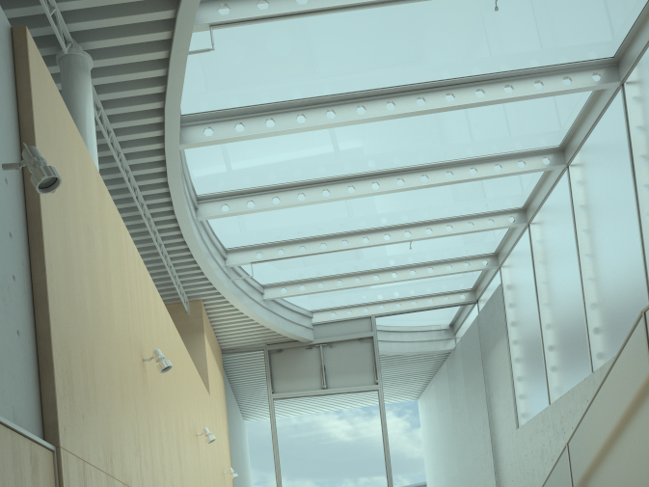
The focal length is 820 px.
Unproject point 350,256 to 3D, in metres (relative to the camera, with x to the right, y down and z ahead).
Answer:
(0.39, 0.19, 13.05)

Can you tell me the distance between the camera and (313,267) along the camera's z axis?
43.5ft

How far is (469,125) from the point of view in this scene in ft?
32.7

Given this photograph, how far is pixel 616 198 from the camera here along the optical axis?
9.24 meters

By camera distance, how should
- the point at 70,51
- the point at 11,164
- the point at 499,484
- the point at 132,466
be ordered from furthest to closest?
the point at 499,484 > the point at 70,51 > the point at 132,466 > the point at 11,164

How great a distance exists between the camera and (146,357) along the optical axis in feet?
21.8

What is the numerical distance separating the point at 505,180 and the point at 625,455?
22.3 ft

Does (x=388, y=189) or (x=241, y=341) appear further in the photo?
(x=241, y=341)

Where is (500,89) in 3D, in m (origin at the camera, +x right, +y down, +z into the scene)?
(1.75, -1.44, 9.14)

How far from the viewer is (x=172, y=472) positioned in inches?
279

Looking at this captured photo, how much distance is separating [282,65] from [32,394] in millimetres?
5132

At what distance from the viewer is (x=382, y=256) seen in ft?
43.5

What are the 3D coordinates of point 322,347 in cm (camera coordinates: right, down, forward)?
(-4, 180, 1517)

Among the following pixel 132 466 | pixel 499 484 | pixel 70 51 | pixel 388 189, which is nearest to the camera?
pixel 132 466

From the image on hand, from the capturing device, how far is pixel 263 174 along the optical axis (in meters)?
10.2

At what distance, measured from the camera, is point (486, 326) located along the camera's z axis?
48.4 ft

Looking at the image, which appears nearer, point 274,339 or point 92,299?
point 92,299

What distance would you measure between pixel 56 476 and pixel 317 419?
11.1 m

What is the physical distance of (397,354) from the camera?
49.6 ft

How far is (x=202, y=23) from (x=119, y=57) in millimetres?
719

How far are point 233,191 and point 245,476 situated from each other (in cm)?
586

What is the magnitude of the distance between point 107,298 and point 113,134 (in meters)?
2.71

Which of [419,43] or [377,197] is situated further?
[377,197]
